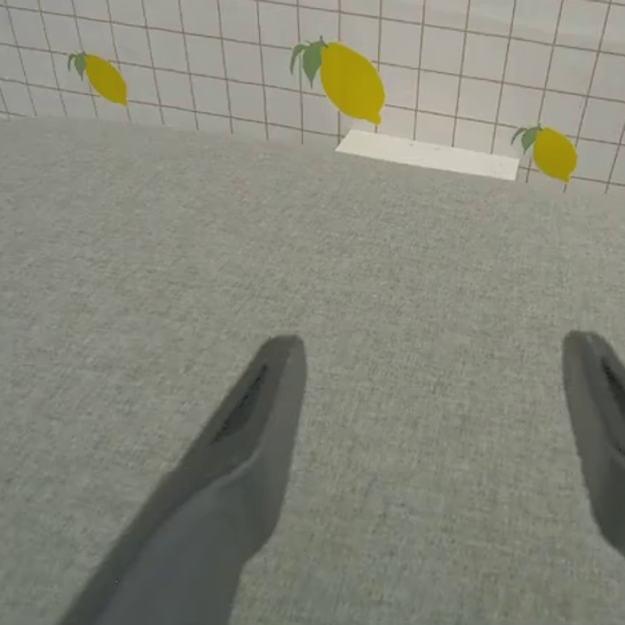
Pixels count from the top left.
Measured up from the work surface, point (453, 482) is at 0 cm.
